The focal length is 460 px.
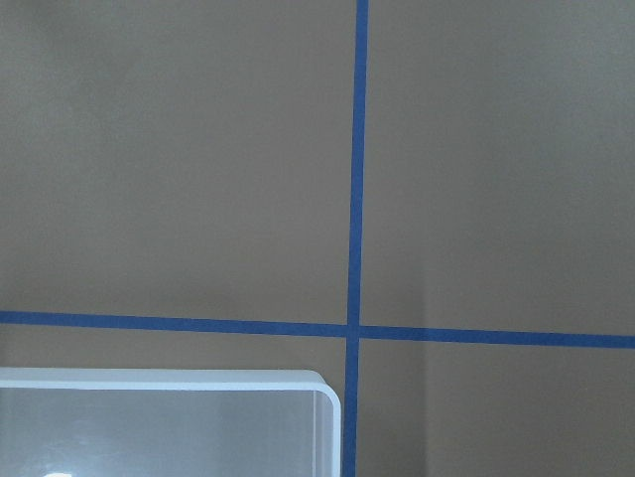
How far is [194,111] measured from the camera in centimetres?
39.1

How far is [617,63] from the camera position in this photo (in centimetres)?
39.5

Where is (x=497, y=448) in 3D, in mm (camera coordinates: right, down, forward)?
(139, 160, 357)

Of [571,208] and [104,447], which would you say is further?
[571,208]

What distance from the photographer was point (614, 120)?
389 mm

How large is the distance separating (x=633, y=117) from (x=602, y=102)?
29 mm

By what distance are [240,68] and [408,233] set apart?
0.656ft

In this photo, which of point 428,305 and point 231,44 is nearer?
point 428,305

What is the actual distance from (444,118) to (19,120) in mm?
360

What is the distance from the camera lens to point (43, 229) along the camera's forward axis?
1.241 ft

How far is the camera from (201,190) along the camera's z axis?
38.2 centimetres

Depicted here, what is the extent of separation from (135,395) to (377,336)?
0.20m

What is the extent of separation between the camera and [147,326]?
0.37 metres

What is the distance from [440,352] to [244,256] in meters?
0.17

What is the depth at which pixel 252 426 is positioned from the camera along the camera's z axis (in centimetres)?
35.8

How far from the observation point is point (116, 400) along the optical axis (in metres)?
0.36

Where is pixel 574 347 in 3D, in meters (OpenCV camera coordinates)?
(0.204, 0.084, 0.366)

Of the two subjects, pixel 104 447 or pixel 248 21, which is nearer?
pixel 104 447

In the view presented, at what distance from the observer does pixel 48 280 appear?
1.223ft

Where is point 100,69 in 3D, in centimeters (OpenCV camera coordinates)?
(-18.7, -14.8, 39.6)

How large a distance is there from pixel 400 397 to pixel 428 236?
130mm
